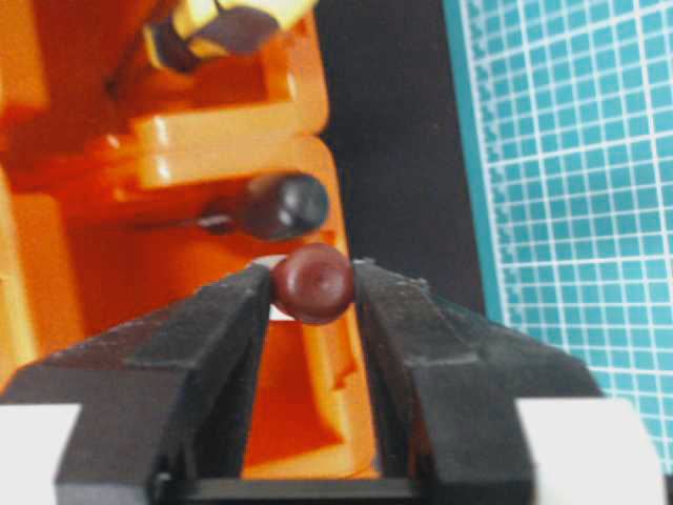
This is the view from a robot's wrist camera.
(1) How far from the camera would you say the point at (x=661, y=75) is in centimeters? Answer in JSON.
Solution: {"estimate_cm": 27.2}
(2) Report the point-to-point distance between the point at (x=535, y=315) and the point at (x=453, y=154). In centimeters, please. Answer in JSON.
Solution: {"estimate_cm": 9.2}
(3) How far is the point at (x=650, y=265) away from the point at (x=70, y=133) in centimeters? Answer in JSON.
Solution: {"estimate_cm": 26.7}
(4) How far back from the lens is the point at (x=650, y=265) in centimeters? Answer in JSON.
Solution: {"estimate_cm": 28.6}
(5) Figure out whether the point at (x=640, y=315) or the point at (x=372, y=22) is nearer the camera. Answer in JSON.
Solution: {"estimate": "point at (x=640, y=315)"}
(6) distance from camera to the point at (x=70, y=133) in centimeters? Answer in JSON.
Solution: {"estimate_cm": 31.3}
